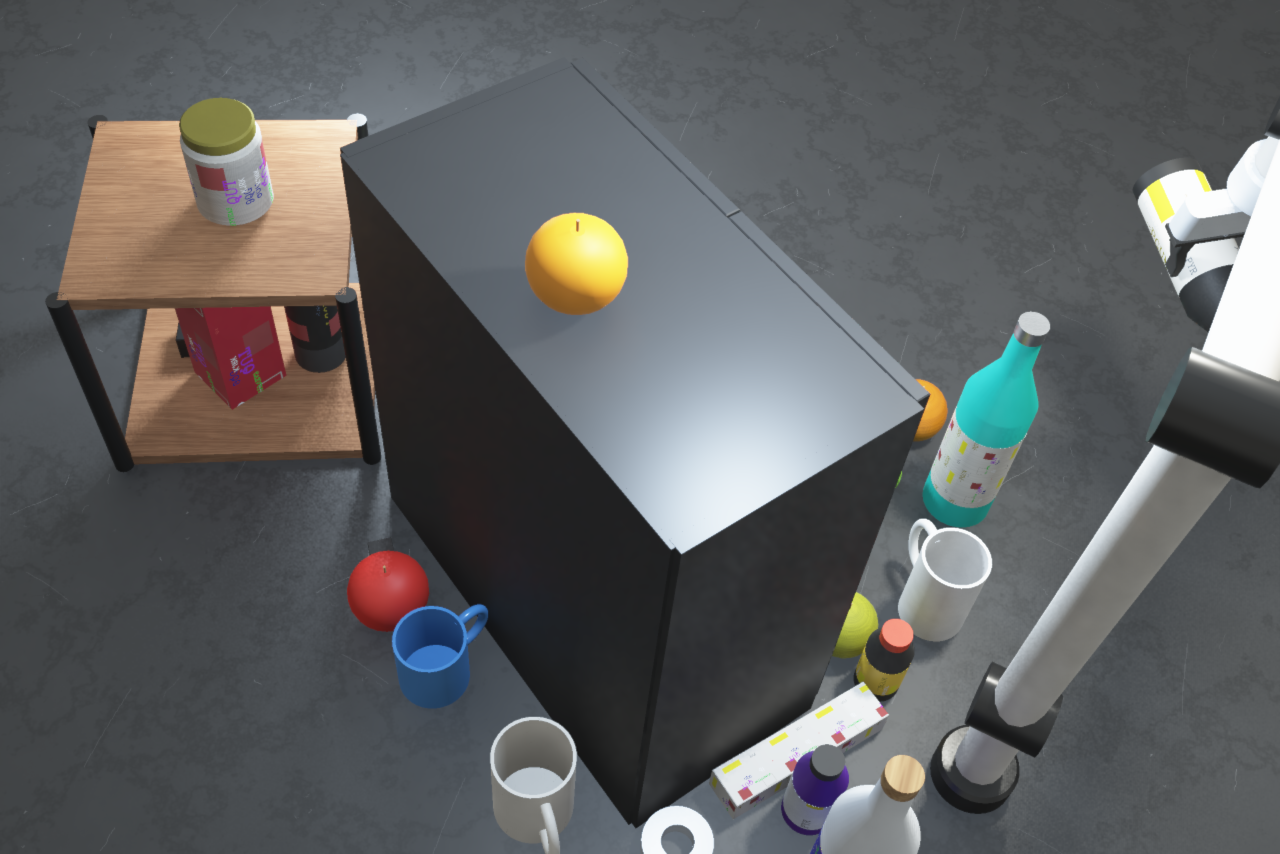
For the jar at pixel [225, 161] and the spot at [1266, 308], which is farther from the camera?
the jar at pixel [225, 161]

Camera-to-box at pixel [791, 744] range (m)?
1.32 meters

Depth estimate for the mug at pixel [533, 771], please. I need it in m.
1.32 meters

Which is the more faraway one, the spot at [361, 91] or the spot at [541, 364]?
the spot at [361, 91]

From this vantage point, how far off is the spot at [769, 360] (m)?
1.00 meters

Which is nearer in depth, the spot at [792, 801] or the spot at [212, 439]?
the spot at [792, 801]

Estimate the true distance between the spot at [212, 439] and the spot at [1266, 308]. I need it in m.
1.09 meters

